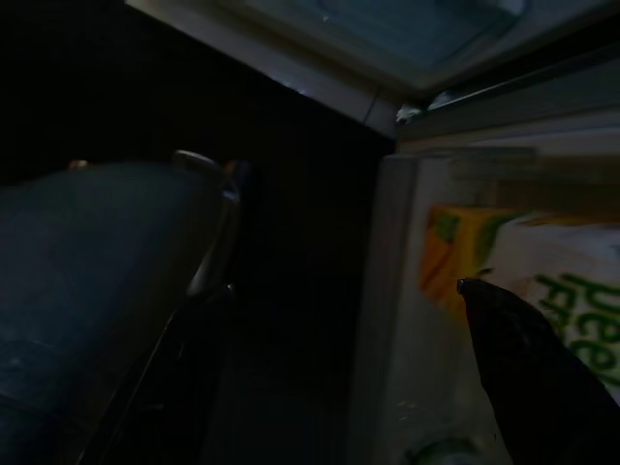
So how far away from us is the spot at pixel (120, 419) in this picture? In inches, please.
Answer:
About 2.5 inches from the camera.
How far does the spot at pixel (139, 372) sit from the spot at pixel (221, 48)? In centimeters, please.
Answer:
About 64.1 centimeters, straight-line.
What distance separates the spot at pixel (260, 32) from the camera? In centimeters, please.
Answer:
Close to 62.0 centimeters.
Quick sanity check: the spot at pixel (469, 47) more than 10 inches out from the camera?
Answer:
Yes.
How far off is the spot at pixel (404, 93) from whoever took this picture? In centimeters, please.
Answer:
Its depth is about 60.7 centimeters.
